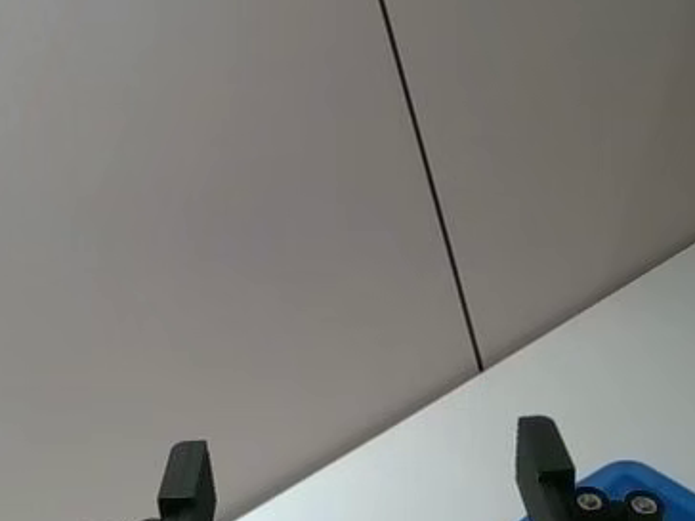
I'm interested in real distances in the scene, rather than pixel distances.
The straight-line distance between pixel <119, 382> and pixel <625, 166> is 0.446m.
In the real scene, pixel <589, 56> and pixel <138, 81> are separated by 0.362m, point to point.
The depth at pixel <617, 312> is 0.630m.
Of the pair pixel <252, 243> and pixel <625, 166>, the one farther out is pixel <625, 166>.
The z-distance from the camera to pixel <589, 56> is 0.600m.
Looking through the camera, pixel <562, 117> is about 0.601m away.
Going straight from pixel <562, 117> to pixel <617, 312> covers 0.168m.
